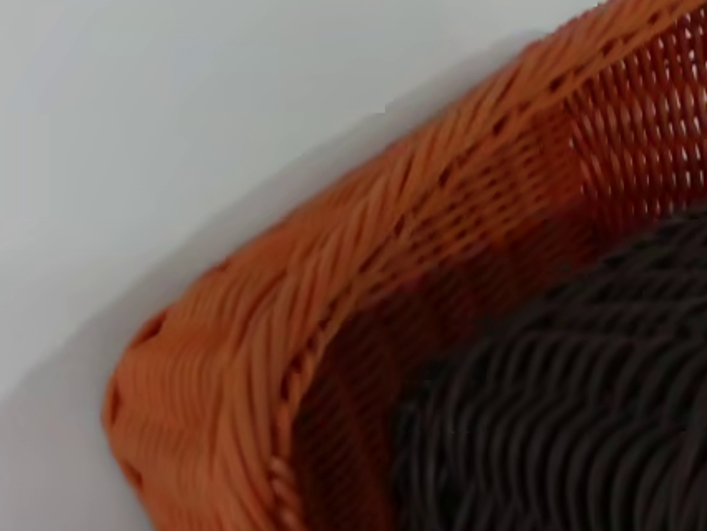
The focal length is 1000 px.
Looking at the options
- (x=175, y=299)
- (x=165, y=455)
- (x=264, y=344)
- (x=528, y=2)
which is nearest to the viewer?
(x=264, y=344)

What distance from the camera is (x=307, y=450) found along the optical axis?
310 millimetres

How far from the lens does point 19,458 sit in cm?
25.0

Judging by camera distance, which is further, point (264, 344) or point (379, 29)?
point (379, 29)

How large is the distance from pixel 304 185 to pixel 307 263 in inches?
4.43

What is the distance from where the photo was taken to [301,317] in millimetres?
190

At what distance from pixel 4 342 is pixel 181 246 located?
0.055 metres

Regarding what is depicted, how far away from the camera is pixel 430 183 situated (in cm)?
22.8

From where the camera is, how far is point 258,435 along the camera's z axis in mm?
182

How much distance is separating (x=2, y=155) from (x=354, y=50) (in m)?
0.121

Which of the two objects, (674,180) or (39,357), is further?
(674,180)

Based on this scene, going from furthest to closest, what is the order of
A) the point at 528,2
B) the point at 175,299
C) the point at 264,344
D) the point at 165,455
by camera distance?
the point at 528,2
the point at 175,299
the point at 165,455
the point at 264,344

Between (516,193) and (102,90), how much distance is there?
0.575 feet

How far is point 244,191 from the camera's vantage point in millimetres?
293

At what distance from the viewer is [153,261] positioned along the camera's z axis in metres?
0.273

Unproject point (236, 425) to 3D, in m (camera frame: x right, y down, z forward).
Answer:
(-0.021, 0.029, 0.182)

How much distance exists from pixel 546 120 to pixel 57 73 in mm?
202

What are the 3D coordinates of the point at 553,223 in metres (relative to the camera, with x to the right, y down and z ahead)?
(0.080, -0.017, 0.399)

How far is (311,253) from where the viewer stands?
0.688ft

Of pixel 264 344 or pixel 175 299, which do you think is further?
pixel 175 299

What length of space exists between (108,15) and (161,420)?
4.03 inches

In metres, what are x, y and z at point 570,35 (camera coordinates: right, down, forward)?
(0.058, -0.062, 0.270)

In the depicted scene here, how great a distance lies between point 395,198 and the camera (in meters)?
0.218
